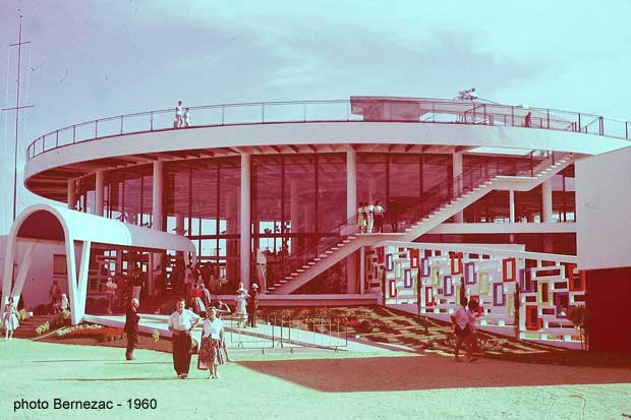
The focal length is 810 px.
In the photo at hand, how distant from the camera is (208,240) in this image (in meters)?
38.3

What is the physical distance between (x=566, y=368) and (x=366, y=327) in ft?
29.1

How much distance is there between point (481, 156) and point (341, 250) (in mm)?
9085

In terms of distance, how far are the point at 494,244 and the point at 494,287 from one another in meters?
13.1

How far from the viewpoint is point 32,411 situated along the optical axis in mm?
10406

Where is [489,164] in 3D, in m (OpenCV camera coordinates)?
(8.19, -2.16, 38.03)

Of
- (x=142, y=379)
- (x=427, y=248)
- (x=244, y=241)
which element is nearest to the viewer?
(x=142, y=379)

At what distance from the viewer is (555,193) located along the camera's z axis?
40969mm

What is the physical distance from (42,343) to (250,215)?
14.6m

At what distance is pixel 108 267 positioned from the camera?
123 ft

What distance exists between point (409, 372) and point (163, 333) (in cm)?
938

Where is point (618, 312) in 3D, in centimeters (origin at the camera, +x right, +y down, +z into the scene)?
(735, 250, 1958)

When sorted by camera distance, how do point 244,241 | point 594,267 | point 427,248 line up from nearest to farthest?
point 594,267
point 427,248
point 244,241

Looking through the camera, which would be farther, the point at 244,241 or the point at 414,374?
the point at 244,241

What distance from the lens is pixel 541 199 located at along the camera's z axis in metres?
39.1

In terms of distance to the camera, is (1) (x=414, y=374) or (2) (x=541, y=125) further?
(2) (x=541, y=125)

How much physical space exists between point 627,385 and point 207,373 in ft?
25.3

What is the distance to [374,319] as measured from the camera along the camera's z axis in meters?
26.2

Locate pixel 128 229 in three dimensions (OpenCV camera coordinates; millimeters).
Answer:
(-7063, 731, 30484)

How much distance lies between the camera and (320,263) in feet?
110

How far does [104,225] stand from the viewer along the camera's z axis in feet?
92.7

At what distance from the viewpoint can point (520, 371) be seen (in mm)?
16094

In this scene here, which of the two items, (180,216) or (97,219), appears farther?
(180,216)
